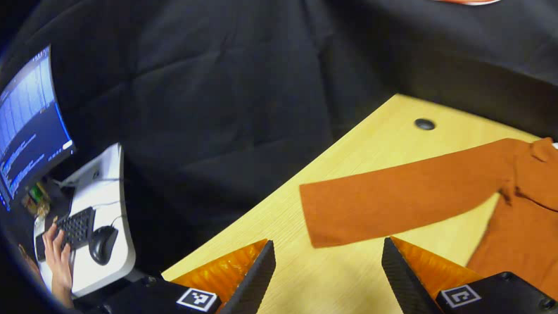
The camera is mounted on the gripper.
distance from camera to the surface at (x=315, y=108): 681 mm
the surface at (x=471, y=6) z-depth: 230 mm
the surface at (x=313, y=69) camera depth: 610 mm
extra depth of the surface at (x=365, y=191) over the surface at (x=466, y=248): 137 mm
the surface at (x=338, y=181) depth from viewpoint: 356 mm
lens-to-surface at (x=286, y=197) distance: 359 mm
